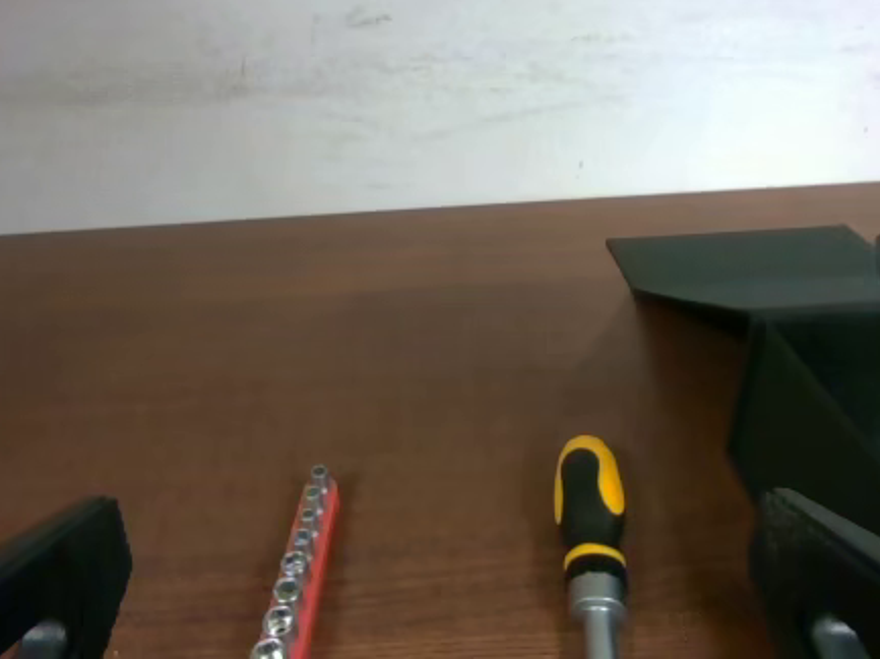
Prompt: What is the forward (approach-axis) distance from the jaw tips to the socket strip at pixel [303, 566]?
Response: ~12.0 cm

Prompt: What two moves in the plane normal to the approach direction would put the TCP in line with the socket strip at pixel [303, 566]?
Response: left 5.6 cm; down 14.4 cm

Prompt: Is the screwdriver at pixel [588, 478] beyond where the jaws end up after a 37 cm advance along their pointing direction?
Response: nope

Prompt: lateral delta fingertips to the screwdriver at pixel [588, 478]
Response: right 6.4 cm

